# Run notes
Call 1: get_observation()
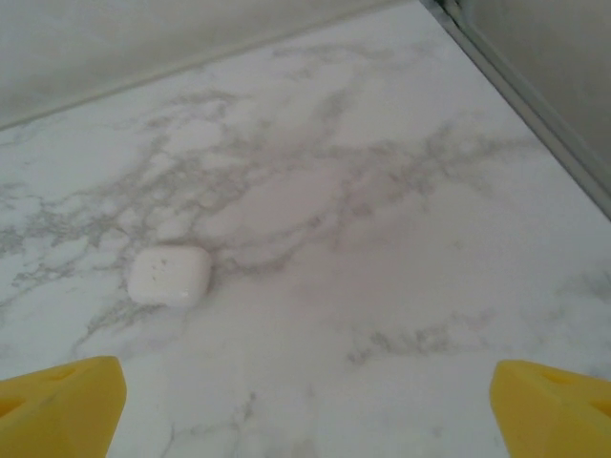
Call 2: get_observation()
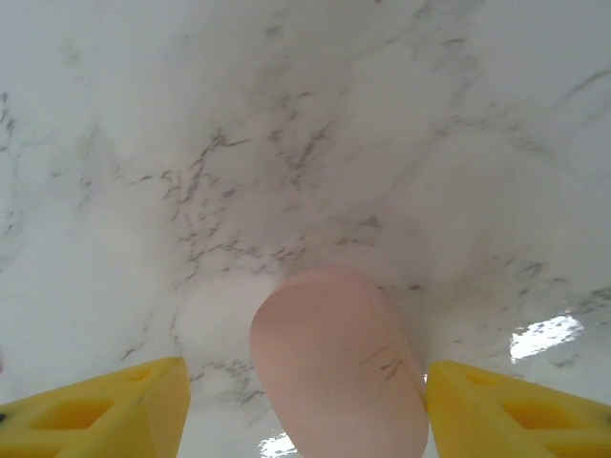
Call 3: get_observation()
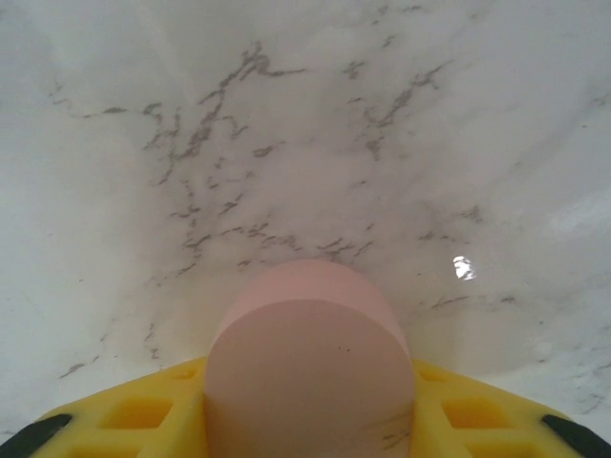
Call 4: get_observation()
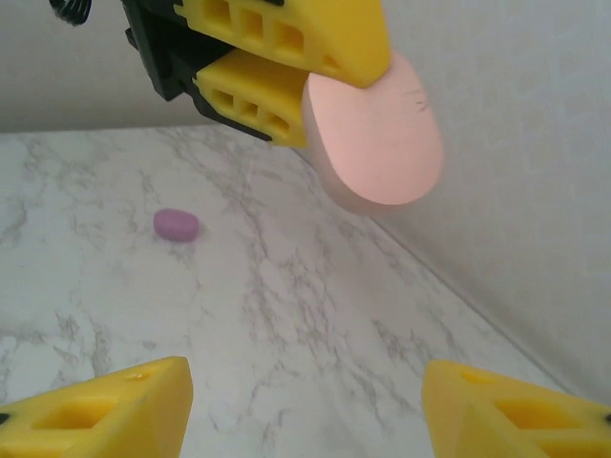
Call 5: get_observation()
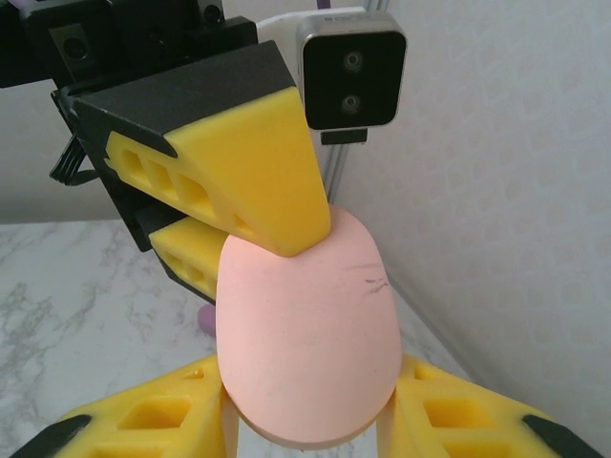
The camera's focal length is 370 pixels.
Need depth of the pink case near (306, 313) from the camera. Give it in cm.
8.3
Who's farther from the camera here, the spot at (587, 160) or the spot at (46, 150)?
spot at (46, 150)
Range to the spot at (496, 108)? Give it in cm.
51.5
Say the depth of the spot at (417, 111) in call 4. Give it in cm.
12.0
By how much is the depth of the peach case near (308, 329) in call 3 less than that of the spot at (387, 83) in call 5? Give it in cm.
8.8
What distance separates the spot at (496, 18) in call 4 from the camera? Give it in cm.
47.7
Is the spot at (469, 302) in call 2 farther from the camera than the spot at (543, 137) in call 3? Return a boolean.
true
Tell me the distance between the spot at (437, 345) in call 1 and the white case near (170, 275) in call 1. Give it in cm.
18.7
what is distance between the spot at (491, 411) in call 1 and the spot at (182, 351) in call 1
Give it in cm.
19.9
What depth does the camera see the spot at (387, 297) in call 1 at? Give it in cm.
25.6
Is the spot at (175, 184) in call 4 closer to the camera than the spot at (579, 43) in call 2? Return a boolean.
false
